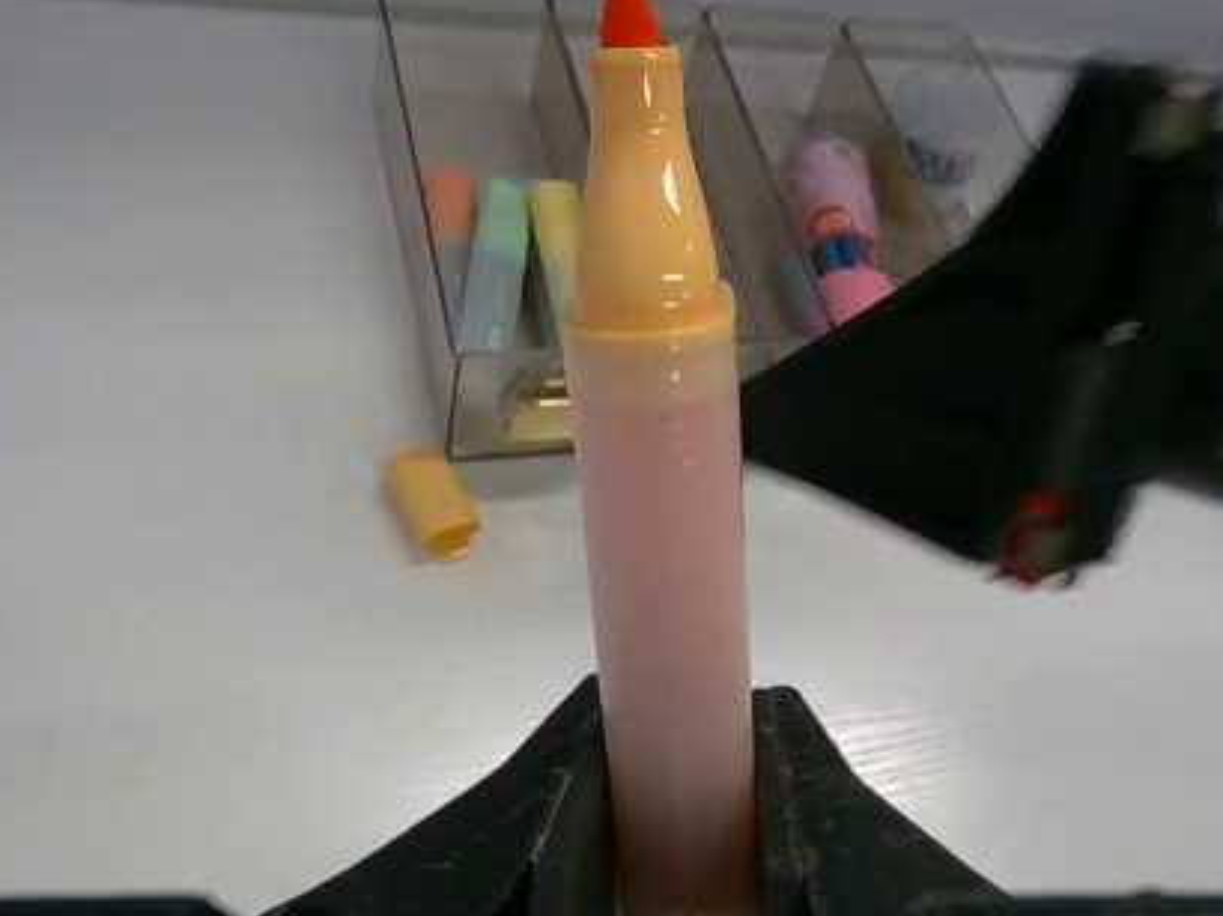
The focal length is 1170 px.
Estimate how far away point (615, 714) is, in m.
0.107
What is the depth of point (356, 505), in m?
0.440
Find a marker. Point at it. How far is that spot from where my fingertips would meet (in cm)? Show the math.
Where the fingertips would meet: at (693, 705), depth: about 14.9 cm
Marker: at (648, 338), depth: about 9.0 cm
Ahead = object depth - fingertip depth = 9.0 - 14.9 = -5.9 cm
Right of the fingertips: about -0.1 cm
Down from the fingertips: about -3.5 cm
Total distance = sqrt(ahead^2 + right^2 + down^2) = sqrt((-5.9)^2 + (-0.1)^2 + (-3.5)^2) = 6.9 cm
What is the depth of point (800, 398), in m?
0.257
